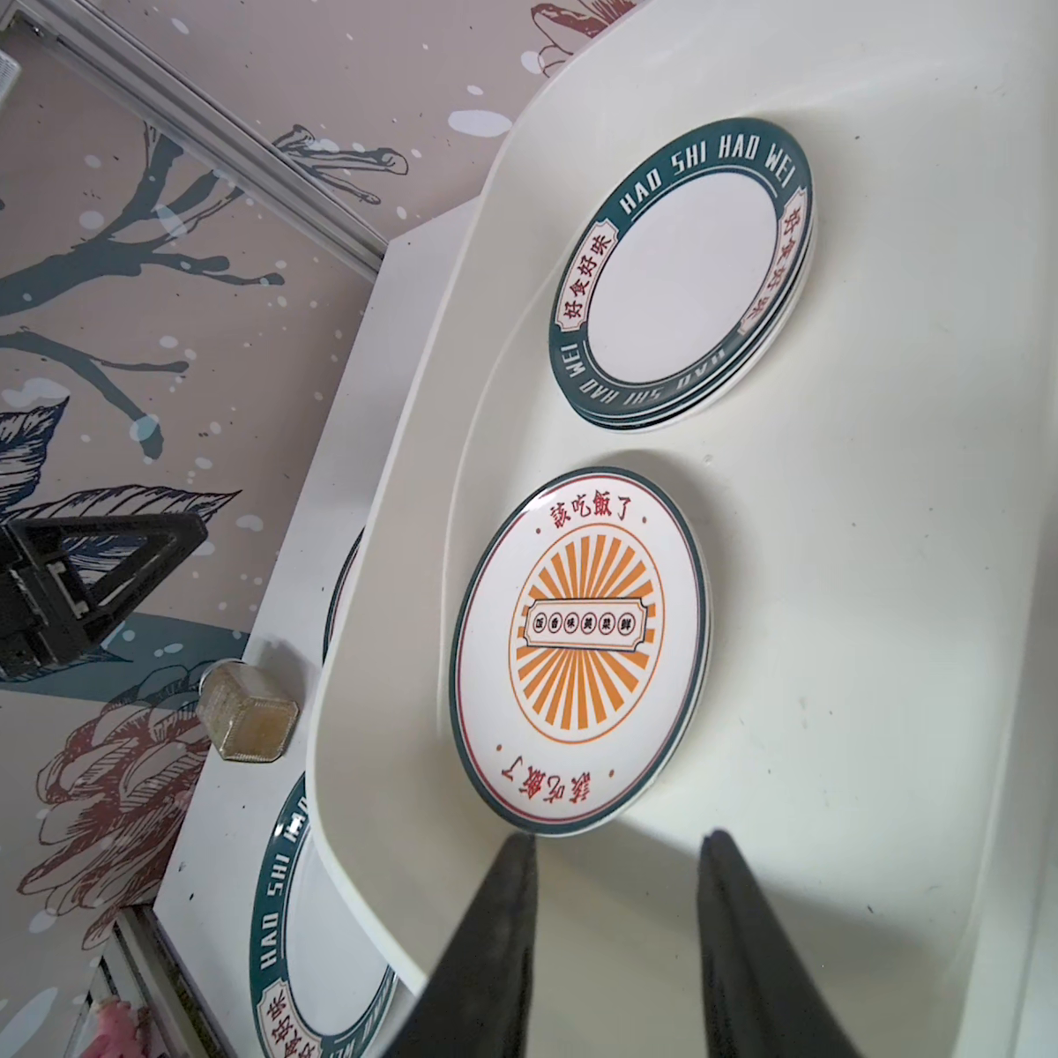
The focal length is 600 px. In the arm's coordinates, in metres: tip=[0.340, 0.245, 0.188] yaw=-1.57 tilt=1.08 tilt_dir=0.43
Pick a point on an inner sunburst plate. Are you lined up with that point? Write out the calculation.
Inner sunburst plate: at (577, 649)
Spot straight below the gripper: (905, 855)
Gap right in the picture ≈ -0.145 m
Gap up in the picture ≈ 0.090 m
Picture right, in the arm's axes = (cos(yaw), sin(yaw)) = (cos(-1.57), sin(-1.57)) = (0.001, -1.000)
Picture up, in the arm's axes = (-sin(yaw), cos(yaw)) = (1.000, 0.001)
Move = gap right × picture right + gap up × picture up = -0.145 × (0.001, -1.000) + 0.090 × (1.000, 0.001) = (0.090, 0.145) m
New position = tip + move = (0.340, 0.245) + (0.090, 0.145) = (0.430, 0.390) m
Length of the move = √(0.090² + 0.145²) = 0.171 m
Lined up (within 0.02 m)? 0.171 ≥ 0.02, so no
